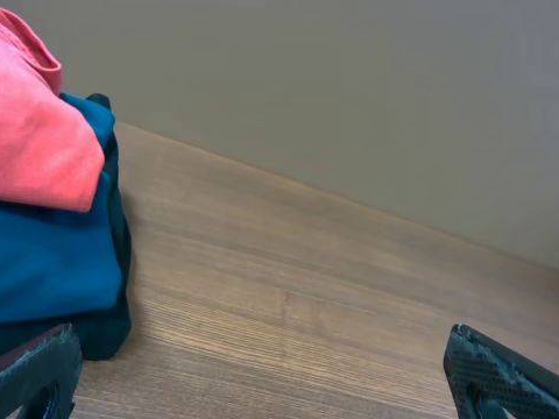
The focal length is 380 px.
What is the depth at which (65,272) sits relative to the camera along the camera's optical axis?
20.2 cm

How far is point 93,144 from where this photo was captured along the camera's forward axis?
210mm

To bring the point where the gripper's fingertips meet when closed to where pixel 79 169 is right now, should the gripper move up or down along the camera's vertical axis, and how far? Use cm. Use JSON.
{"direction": "up", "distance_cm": 5.6}

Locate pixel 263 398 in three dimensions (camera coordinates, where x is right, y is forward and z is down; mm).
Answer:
(-12, 276, 139)

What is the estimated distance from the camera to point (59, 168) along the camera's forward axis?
0.634 ft

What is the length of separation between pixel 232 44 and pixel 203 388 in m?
0.445

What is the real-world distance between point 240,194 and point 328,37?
24.9cm

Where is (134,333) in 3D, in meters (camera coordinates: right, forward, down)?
(-0.110, 0.281, 0.094)

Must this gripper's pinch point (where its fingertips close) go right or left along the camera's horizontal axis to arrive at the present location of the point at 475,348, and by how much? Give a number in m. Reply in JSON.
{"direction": "right", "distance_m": 0.048}

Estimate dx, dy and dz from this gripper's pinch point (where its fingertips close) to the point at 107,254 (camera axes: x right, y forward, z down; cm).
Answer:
(-9.9, 12.7, -0.7)

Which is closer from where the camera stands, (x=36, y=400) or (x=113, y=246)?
(x=36, y=400)

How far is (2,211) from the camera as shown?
7.31 inches

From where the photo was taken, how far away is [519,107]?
1.868 ft

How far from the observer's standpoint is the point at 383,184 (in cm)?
63.8

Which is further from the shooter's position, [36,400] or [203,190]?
[203,190]

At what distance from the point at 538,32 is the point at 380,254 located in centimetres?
36.7

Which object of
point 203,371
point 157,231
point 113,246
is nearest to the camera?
point 113,246

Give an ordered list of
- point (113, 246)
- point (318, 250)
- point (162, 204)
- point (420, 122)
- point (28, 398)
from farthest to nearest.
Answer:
point (420, 122)
point (318, 250)
point (162, 204)
point (113, 246)
point (28, 398)

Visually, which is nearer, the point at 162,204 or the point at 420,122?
the point at 162,204

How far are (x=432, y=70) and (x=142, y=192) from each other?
0.432 meters

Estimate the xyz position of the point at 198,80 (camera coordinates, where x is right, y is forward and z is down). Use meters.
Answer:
(-0.120, 0.553, -0.190)

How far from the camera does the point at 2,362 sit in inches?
2.73

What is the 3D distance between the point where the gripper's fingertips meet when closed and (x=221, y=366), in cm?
21.3

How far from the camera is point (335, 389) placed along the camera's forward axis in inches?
12.10

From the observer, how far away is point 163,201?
1.450 feet

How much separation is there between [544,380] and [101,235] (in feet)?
0.726

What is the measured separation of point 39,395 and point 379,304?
0.393 metres
